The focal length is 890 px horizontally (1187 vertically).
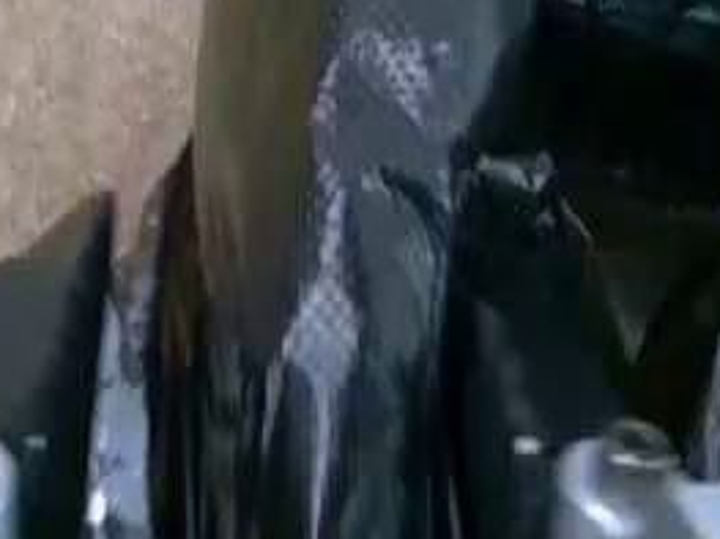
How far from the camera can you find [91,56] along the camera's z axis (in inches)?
14.64

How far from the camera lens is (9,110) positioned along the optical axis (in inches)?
13.71

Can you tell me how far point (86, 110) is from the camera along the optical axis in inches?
14.43

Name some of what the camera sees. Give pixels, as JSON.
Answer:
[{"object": "garbage bag", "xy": [625, 12]}]

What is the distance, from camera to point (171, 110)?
38.7 cm

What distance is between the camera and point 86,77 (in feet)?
1.211

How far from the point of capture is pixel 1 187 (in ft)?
1.119

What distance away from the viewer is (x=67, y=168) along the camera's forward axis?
357 millimetres

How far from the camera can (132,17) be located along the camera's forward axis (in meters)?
0.385
